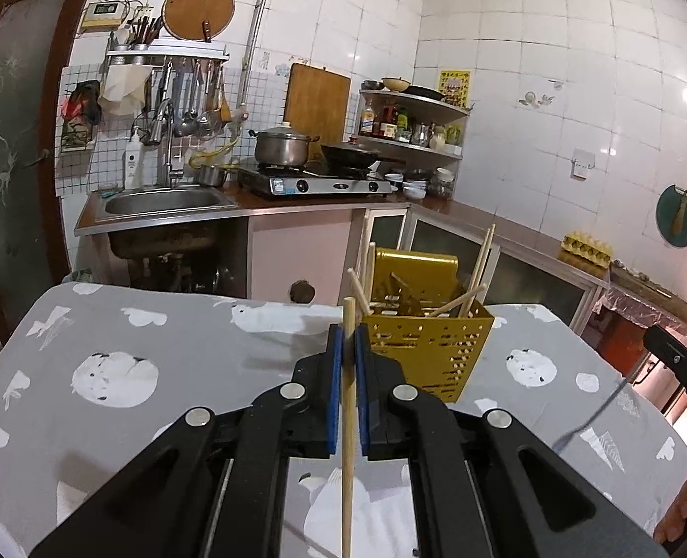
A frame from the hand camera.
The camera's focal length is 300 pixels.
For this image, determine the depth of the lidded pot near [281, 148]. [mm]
1165
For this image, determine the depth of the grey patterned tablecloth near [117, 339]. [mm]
322
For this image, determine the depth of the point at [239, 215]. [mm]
969
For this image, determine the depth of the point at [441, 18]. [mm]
1566
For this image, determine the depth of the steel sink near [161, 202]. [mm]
943
